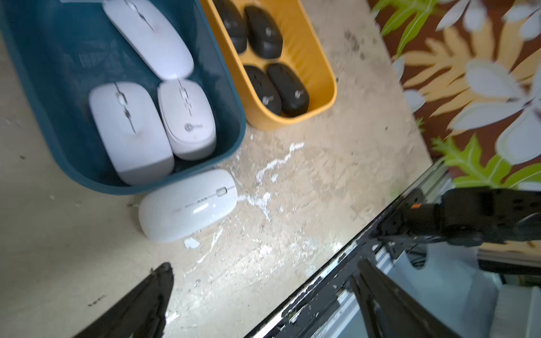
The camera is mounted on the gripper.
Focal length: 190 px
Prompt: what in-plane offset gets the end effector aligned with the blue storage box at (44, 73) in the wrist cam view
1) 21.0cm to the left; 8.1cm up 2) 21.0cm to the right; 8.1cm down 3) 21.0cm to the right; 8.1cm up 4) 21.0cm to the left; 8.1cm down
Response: 1

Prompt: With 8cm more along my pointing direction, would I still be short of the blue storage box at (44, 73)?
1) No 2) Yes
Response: 2

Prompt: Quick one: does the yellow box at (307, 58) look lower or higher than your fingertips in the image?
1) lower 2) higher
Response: 2

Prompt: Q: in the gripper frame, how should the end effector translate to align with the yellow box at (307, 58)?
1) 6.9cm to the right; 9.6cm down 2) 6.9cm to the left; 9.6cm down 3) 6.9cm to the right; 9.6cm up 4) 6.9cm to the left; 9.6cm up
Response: 3

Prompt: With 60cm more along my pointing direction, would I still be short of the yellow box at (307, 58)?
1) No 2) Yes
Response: 1

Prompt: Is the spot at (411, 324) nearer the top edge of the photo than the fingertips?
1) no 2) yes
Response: 1

